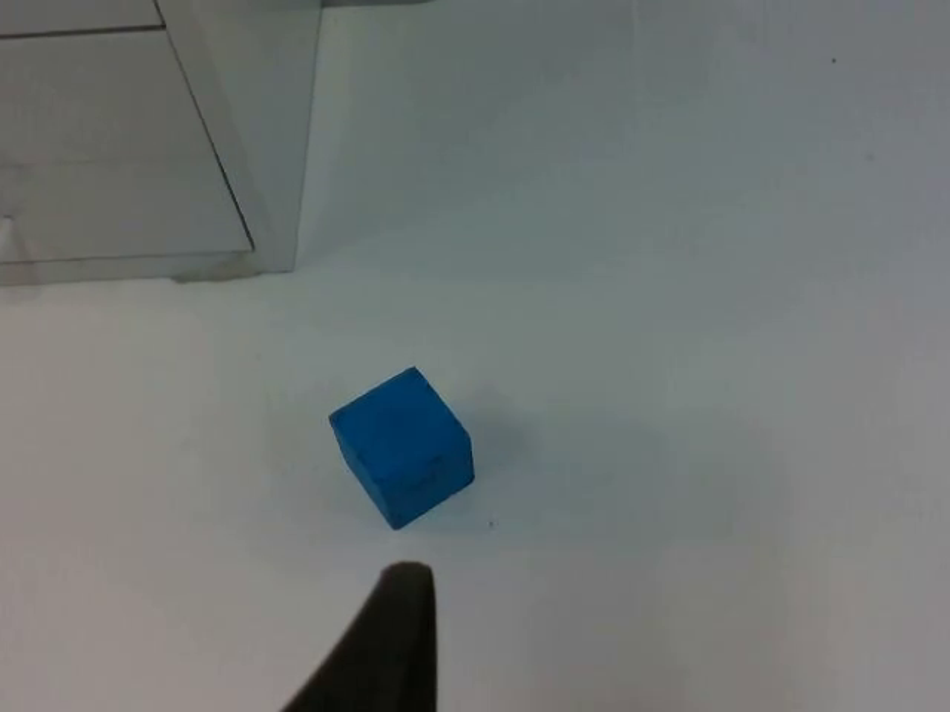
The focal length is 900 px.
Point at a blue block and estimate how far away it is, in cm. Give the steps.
Pixel: (403, 447)
Edges: (370, 390), (441, 501)
Size in pixels = sqrt((441 - 370)**2 + (501 - 390)**2) = 132 px
Physical size ~ 6.6 cm
Distance from the camera = focal length * physical size / size in pixels = 900 * 6.6 / 132 = 45.0 cm
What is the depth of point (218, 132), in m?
0.446
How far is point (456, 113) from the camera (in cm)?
60.7
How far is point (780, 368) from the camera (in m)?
0.484
